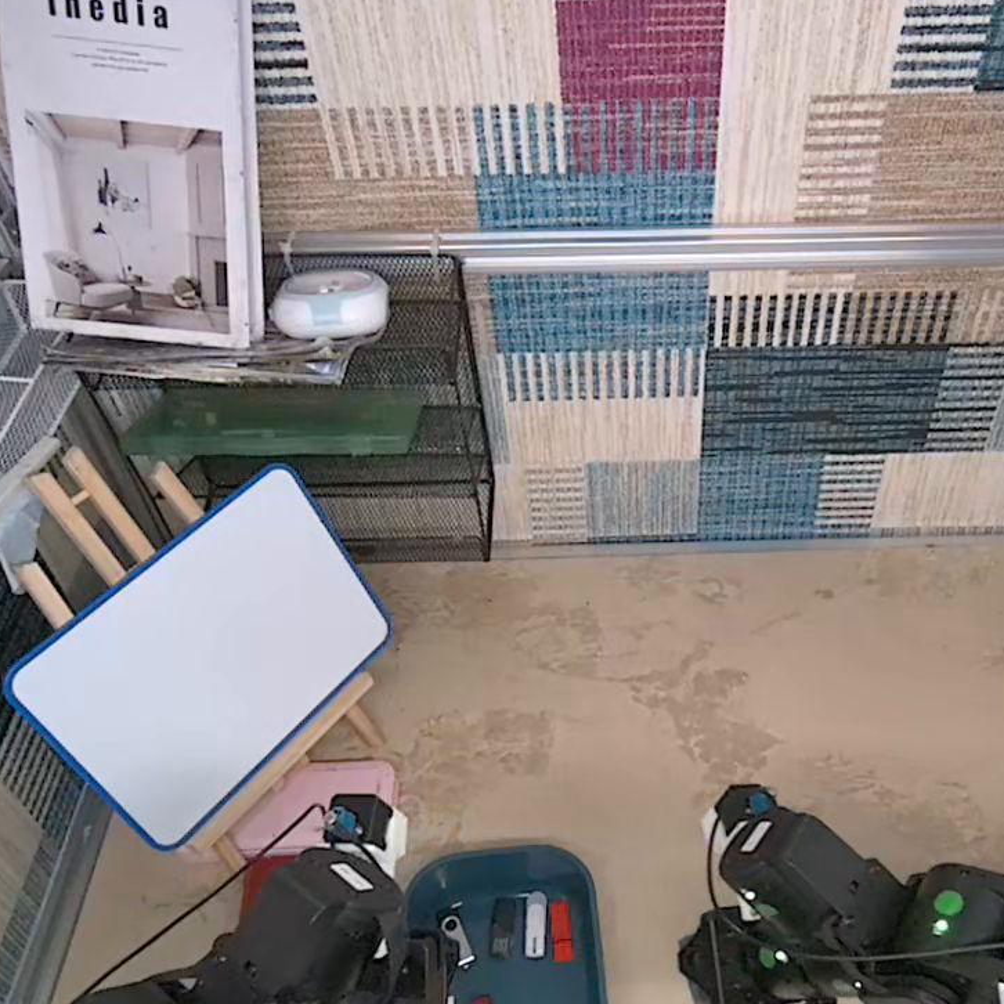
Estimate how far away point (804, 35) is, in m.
0.83
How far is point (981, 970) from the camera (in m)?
0.53
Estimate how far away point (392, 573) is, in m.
1.21
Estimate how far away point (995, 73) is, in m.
0.86
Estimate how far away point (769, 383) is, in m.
1.11
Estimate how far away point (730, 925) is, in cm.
69.1
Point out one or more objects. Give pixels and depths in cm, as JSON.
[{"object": "white lavender usb drive", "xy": [535, 912], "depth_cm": 93.9}, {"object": "red usb flash drive", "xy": [566, 949], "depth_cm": 91.1}, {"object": "black wire mesh shelf", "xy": [396, 462], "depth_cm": 117.1}, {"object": "wooden easel stand", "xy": [118, 534], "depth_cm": 83.8}, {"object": "green board on shelf", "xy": [184, 419], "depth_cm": 101.2}, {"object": "Inedia magazine", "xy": [130, 75], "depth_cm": 77.5}]
